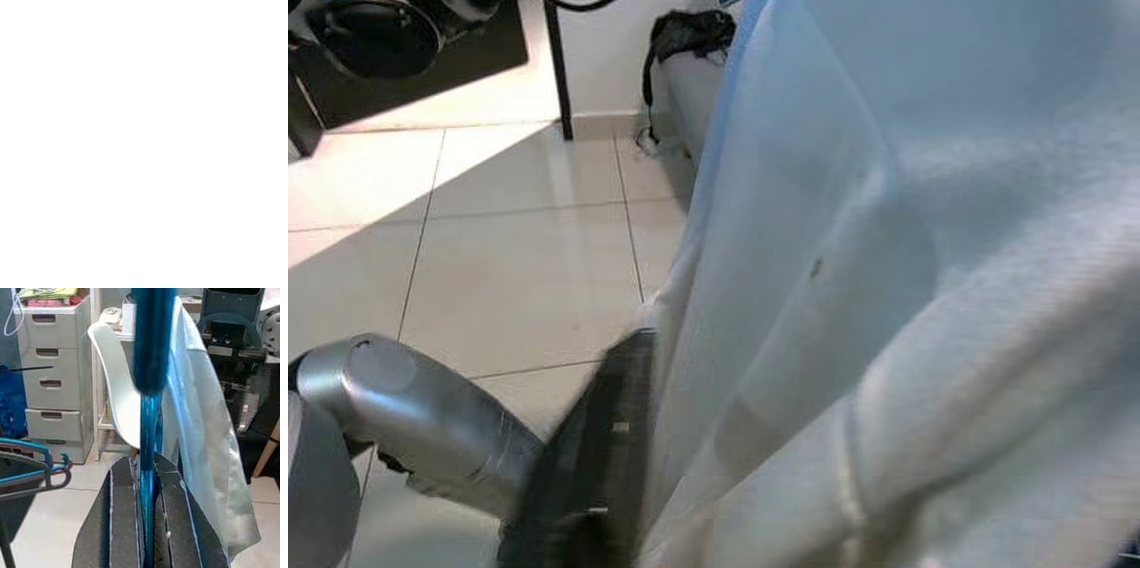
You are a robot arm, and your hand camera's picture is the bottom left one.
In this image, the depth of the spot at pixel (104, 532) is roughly 7.3 centimetres.
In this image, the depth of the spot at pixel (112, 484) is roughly 8.5 centimetres.
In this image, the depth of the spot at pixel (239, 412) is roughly 31.1 centimetres.
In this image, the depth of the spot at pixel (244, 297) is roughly 29.0 centimetres.
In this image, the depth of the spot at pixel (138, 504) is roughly 8.2 centimetres.
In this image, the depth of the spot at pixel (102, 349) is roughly 105.1 centimetres.
